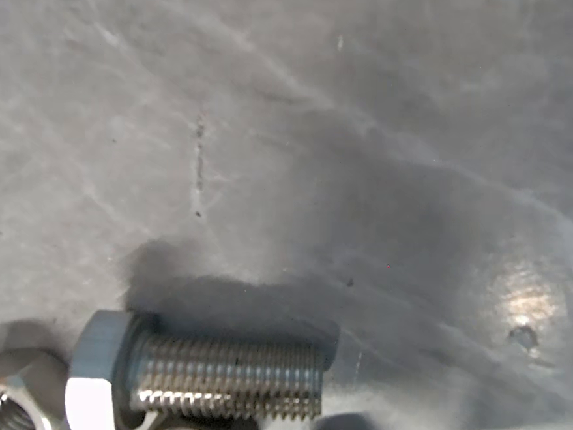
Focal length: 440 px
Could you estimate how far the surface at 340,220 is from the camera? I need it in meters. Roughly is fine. About 0.09 meters
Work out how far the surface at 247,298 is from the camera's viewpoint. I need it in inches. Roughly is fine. About 4 inches
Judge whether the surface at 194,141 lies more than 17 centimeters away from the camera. No
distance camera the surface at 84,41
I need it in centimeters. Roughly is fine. About 9 centimeters
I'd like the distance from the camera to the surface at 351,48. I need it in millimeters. About 84 millimeters
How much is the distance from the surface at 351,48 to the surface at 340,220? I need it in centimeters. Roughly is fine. About 3 centimeters
